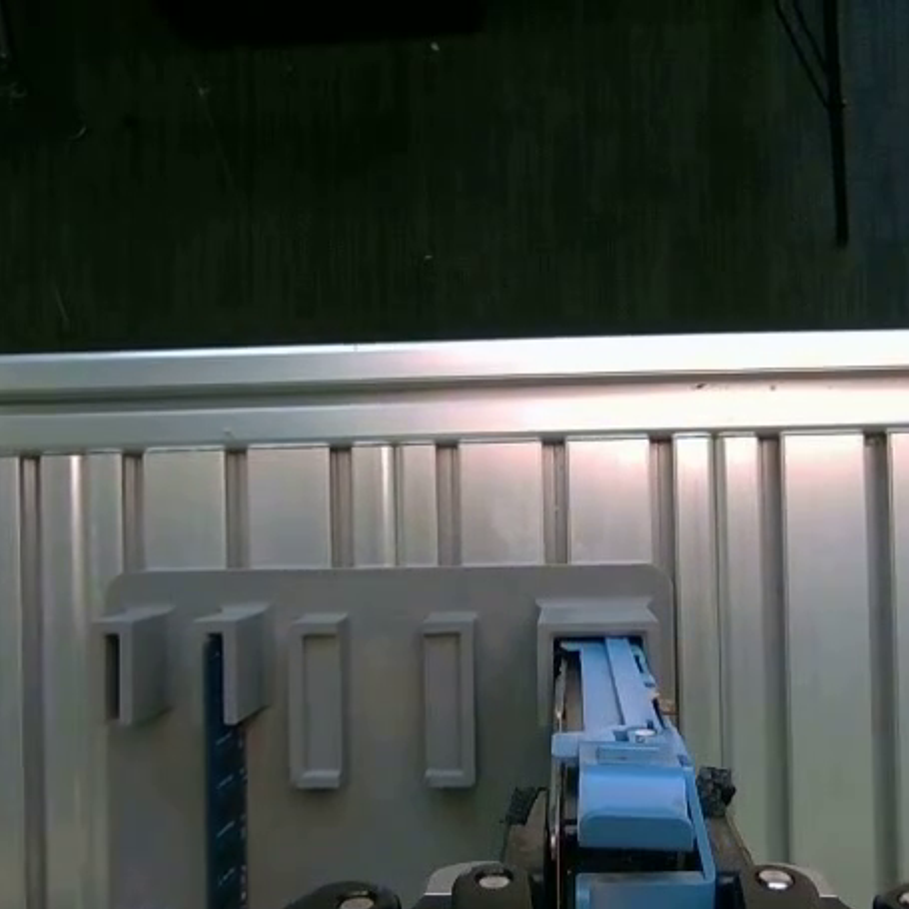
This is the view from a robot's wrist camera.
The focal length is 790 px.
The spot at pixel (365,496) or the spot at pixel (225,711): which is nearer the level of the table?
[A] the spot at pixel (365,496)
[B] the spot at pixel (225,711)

[A] the spot at pixel (365,496)

